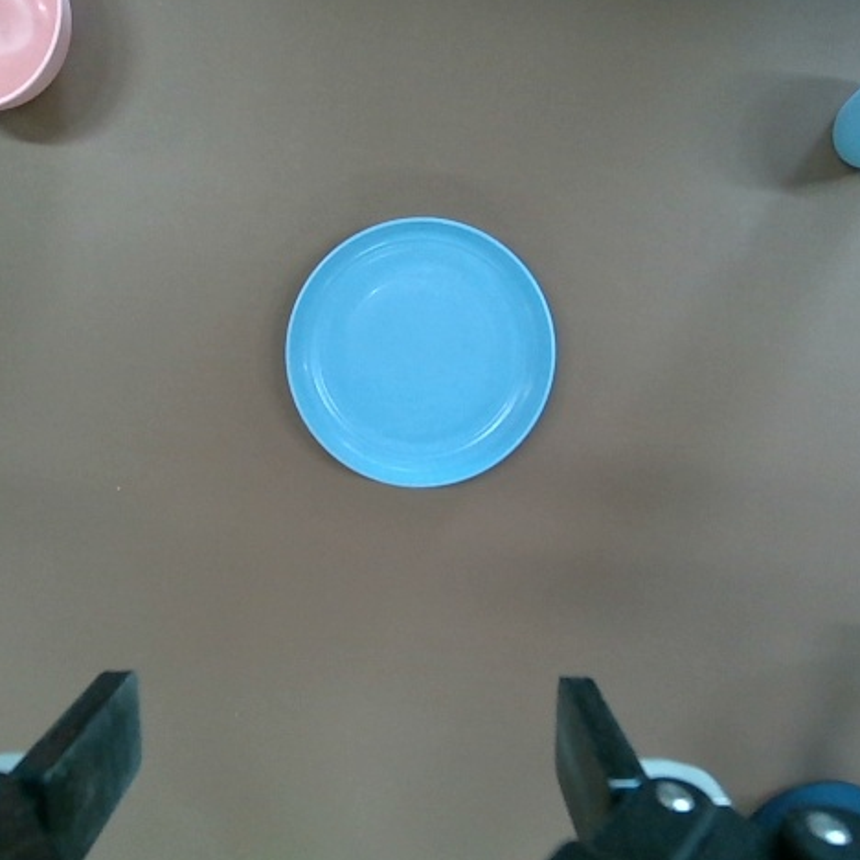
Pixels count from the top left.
If you want to line up with the blue plate @ <419, 335>, is it a left or a right move? Use a full sentence.

Relative to my fingers, the blue plate @ <419, 335> is on my right.

Which vertical way does the arm shift, in its camera's picture, to aim straight at the blue plate @ <419, 335>? Use a full sentence.

For the fingers to point right at the blue plate @ <419, 335>, the wrist-cam view says move up.

How far forward is the blue plate @ <419, 335>, measured from the fingertips along where the gripper points? [cm] Use a full sentence.

Depth-wise, along the approach, the blue plate @ <419, 335> lies in front of the fingers by 39 cm.

